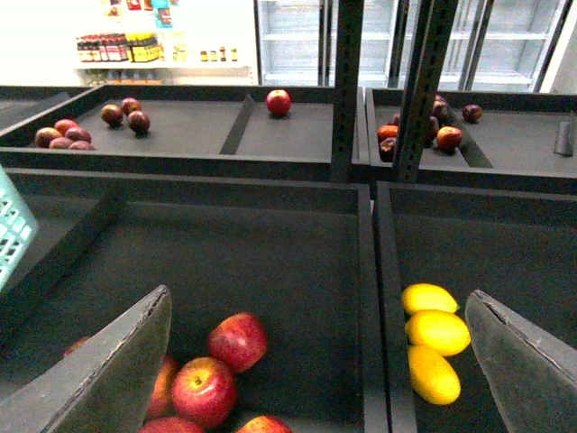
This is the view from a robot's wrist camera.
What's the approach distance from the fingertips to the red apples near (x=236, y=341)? 26.7 centimetres
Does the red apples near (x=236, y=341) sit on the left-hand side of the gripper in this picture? yes
